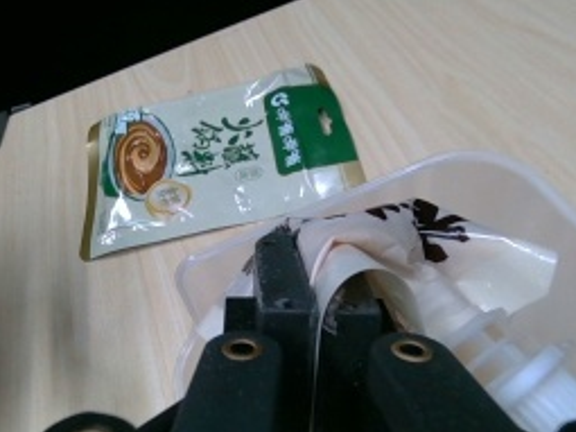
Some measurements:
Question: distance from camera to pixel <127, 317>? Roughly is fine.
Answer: That's 267 mm.

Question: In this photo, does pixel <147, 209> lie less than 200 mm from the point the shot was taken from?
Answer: No

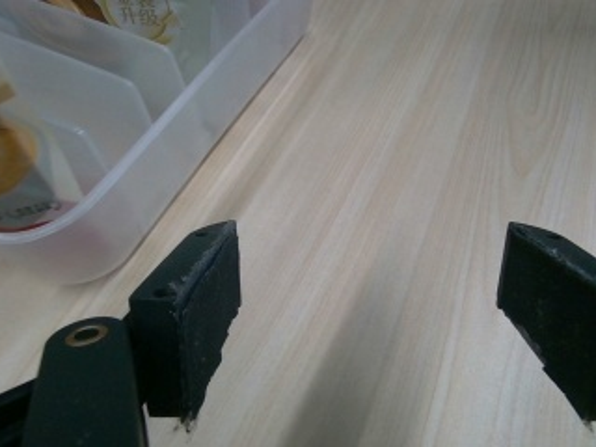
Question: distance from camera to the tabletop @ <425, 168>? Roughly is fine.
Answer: That's 206 mm.

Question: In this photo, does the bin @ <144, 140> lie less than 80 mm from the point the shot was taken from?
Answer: No

